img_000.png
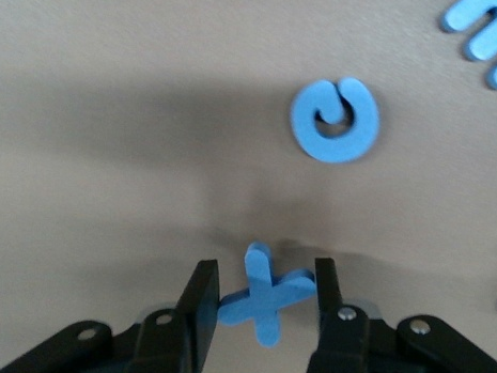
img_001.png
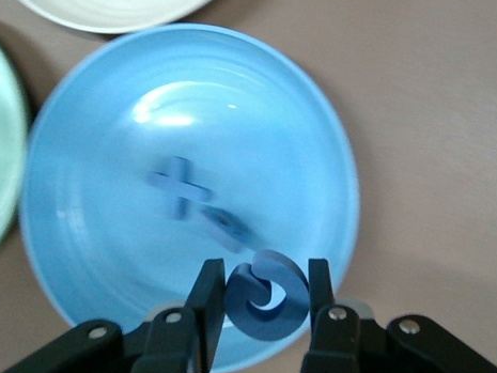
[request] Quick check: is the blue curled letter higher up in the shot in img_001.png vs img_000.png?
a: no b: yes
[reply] a
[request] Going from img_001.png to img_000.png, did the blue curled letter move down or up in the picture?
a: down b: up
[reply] b
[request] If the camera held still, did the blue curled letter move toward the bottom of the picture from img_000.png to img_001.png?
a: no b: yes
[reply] b
